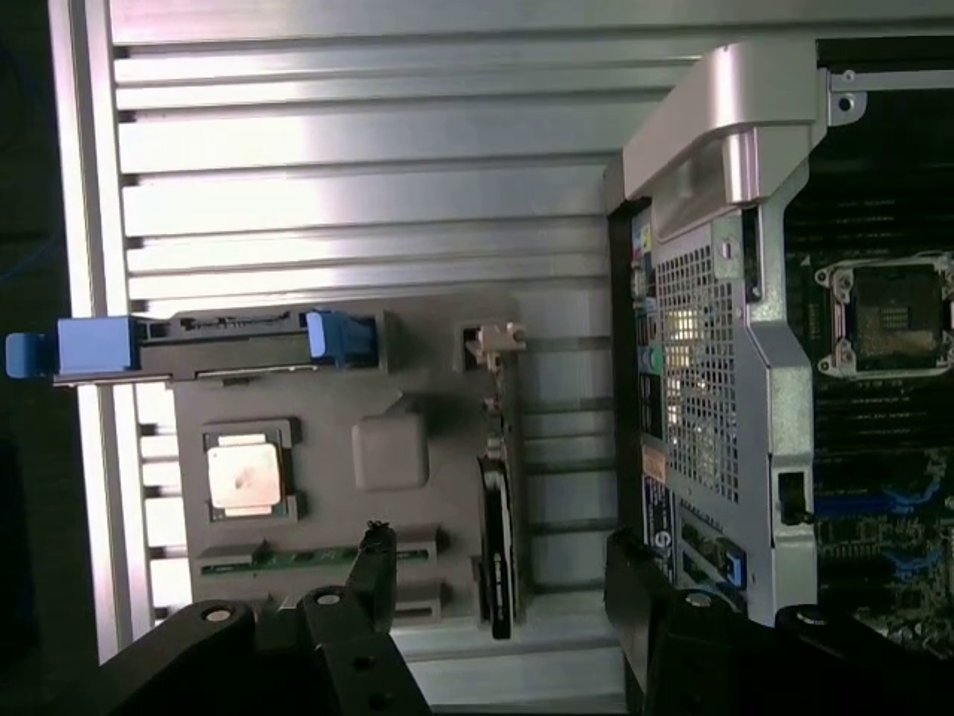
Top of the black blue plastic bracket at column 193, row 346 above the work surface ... 165 millimeters
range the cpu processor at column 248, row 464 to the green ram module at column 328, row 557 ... 75 millimeters
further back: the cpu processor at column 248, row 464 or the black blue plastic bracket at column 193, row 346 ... the cpu processor
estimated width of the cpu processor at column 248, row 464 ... 49 millimeters
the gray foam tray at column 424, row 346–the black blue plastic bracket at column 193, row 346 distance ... 170 millimeters
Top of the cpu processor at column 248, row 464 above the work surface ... 22 millimeters
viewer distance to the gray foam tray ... 374 millimeters
